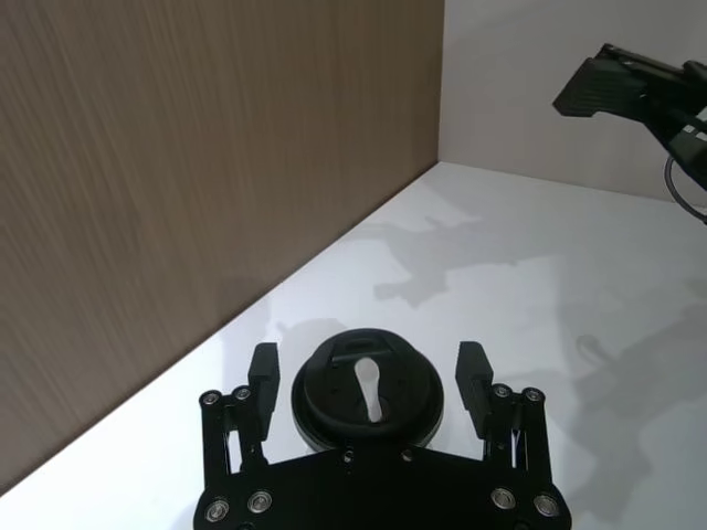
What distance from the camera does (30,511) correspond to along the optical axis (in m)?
0.305

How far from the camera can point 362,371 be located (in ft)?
0.836

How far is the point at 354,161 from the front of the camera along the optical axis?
0.566m

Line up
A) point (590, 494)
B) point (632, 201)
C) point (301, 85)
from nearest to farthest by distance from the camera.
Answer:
point (590, 494)
point (301, 85)
point (632, 201)

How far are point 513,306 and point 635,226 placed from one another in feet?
0.822

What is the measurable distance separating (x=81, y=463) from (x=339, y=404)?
0.783ft

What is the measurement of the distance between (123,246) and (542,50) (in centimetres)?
57.5

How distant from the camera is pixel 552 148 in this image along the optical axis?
0.654 m

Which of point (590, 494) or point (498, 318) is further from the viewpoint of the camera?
point (498, 318)

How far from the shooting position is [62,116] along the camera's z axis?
0.878 ft

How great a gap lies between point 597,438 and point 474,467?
0.864 feet

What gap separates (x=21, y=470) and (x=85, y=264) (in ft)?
0.534

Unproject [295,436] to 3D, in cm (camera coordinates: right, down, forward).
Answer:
(-4.5, 13.5, 34.5)

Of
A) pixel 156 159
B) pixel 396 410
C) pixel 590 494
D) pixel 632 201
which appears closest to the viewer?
pixel 396 410

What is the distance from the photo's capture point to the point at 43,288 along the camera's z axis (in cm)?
29.2

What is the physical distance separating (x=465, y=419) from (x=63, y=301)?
31.5cm

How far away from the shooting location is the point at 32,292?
0.941 ft

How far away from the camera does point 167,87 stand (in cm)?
31.7

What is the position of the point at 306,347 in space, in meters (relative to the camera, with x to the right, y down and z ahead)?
(-0.045, 0.078, 0.422)

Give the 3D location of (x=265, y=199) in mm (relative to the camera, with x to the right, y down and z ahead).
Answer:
(-90, -70, 450)

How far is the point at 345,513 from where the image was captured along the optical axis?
0.378ft

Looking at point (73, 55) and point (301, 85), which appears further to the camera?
point (301, 85)

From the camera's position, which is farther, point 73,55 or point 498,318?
point 498,318
